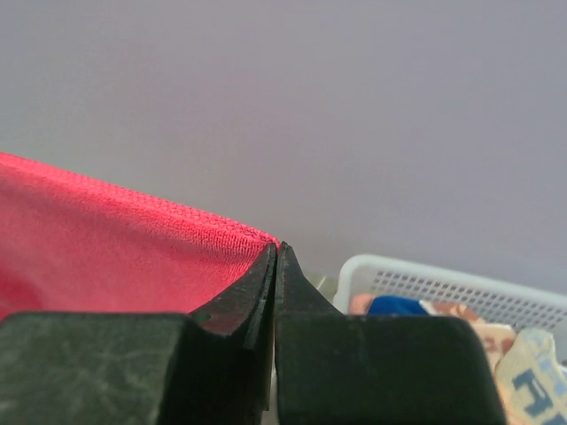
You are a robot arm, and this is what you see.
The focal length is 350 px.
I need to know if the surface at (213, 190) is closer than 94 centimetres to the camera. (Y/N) Y
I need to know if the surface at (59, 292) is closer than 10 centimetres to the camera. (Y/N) N
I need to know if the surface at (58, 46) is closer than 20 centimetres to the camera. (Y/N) N
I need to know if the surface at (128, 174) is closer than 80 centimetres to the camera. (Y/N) Y
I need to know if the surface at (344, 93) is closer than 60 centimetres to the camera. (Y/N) Y
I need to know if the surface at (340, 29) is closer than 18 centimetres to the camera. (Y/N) N
